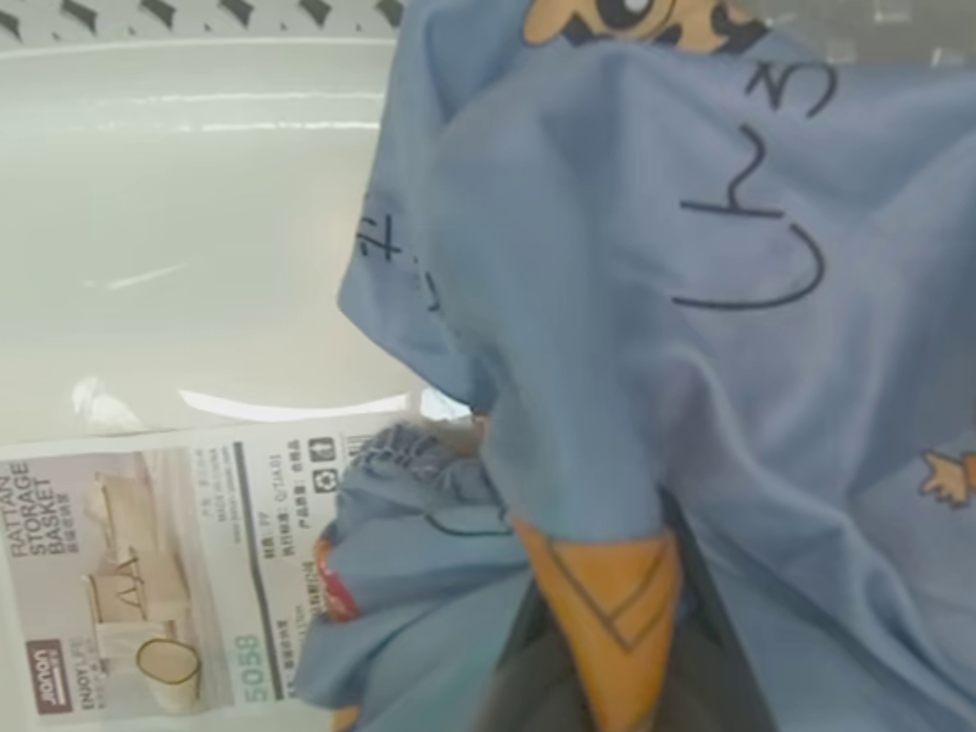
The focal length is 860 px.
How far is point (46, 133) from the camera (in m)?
0.14
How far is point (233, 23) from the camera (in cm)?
12.6
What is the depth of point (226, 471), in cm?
15.4
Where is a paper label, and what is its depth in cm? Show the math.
Location: (160, 527)
Endpoints: (183, 430), (208, 713)
Size in pixels = √((208 - 183)² + (713 - 430)²) = 284 px
Physical size ≈ 5.5 cm
Depth = focal length · physical size / size in pixels = 860 · 5.5 / 284 = 16.7 cm
